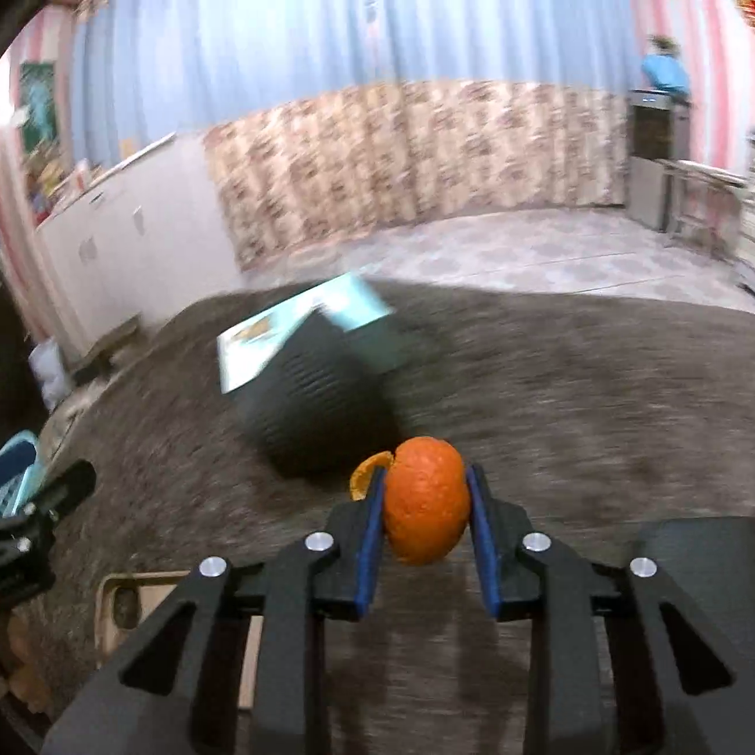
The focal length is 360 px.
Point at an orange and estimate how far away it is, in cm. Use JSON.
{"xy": [425, 502], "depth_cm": 9.5}
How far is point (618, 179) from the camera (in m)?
2.072
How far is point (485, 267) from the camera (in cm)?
154.7
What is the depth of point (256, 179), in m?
1.676
